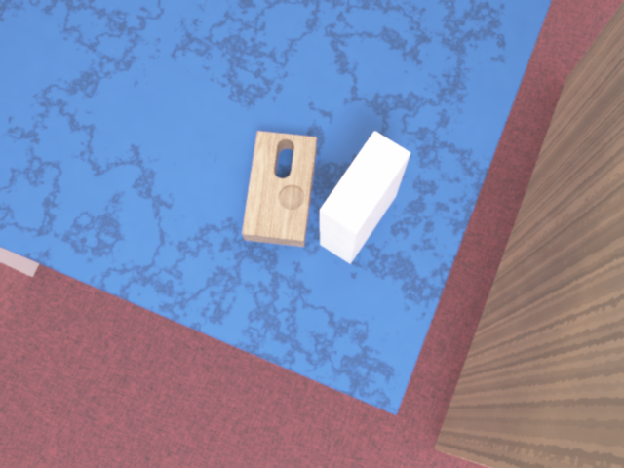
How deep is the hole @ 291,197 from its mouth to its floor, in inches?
0.4
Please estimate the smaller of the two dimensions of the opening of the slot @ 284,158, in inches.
1.1
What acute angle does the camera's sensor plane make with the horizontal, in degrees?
15
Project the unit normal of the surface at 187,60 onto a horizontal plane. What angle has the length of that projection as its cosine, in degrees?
90
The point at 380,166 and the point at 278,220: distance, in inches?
8.4
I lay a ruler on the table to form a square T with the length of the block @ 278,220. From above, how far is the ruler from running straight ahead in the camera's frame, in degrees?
83
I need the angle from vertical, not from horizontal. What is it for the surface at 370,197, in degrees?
90
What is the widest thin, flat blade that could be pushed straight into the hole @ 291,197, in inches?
1.6
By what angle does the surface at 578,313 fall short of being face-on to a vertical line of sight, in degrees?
90
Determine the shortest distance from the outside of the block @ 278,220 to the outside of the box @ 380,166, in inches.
1.0
